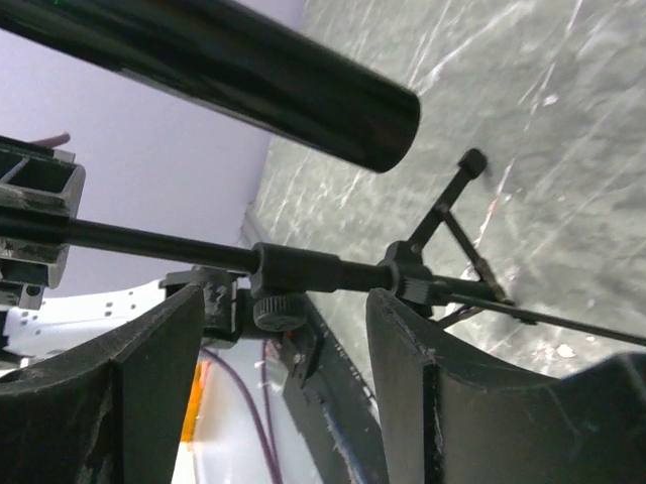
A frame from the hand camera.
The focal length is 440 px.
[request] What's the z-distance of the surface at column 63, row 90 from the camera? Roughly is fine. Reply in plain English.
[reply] It's 61 cm away.
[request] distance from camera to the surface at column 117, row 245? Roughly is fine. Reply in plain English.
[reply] I'd say 16 cm.
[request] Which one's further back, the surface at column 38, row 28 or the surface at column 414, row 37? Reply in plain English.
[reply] I think the surface at column 414, row 37.
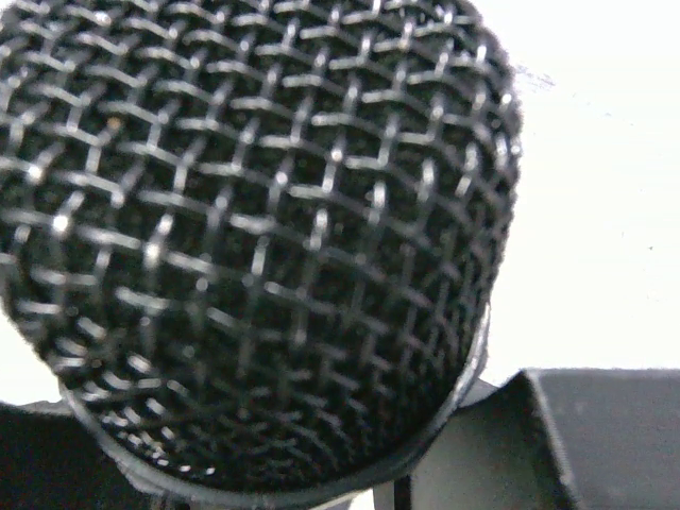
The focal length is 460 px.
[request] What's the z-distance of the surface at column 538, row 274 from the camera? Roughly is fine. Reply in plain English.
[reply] It's 43 cm away.
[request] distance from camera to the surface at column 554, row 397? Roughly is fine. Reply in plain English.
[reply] I'd say 3 cm.
